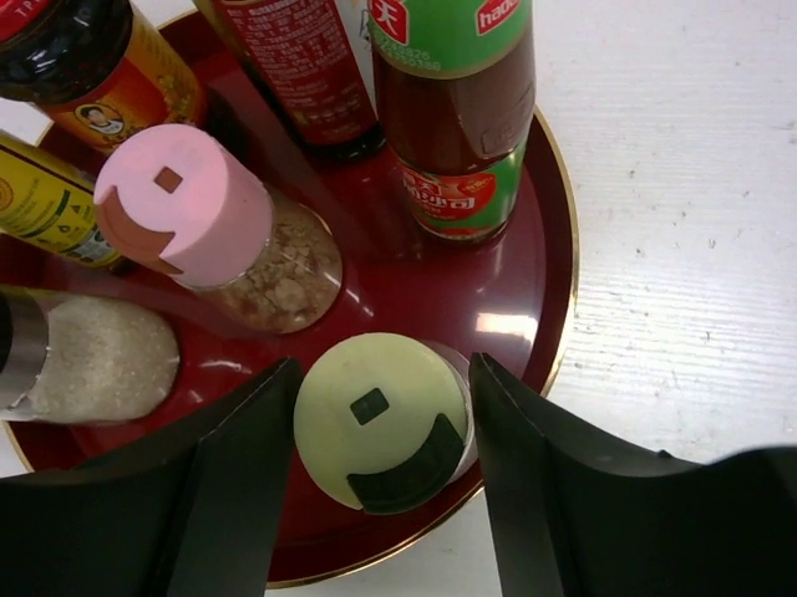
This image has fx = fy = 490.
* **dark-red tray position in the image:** (411, 280)
